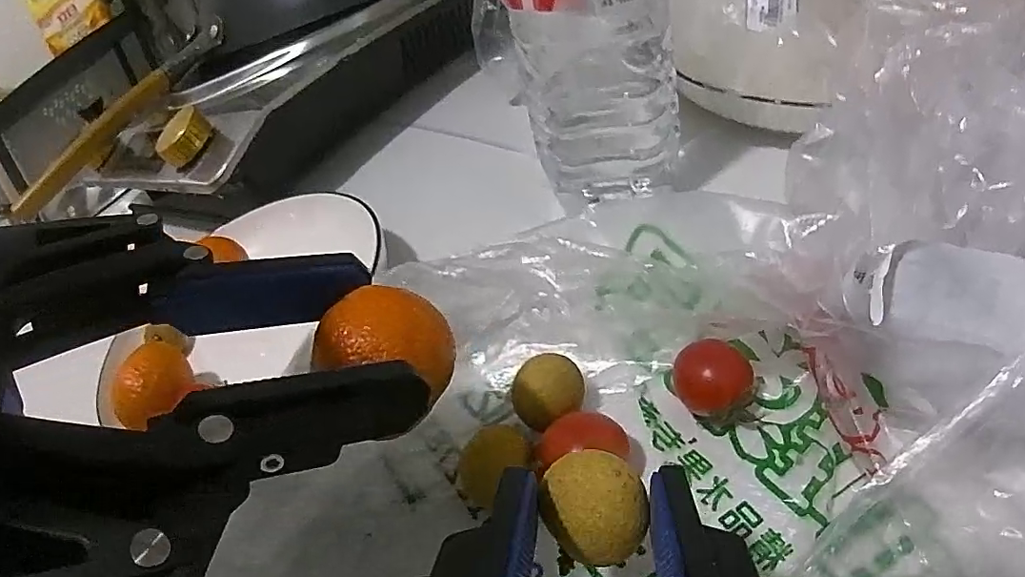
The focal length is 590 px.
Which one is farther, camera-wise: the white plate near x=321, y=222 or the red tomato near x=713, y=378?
white plate
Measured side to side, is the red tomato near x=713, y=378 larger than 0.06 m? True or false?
false
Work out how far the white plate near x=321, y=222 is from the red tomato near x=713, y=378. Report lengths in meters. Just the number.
0.228
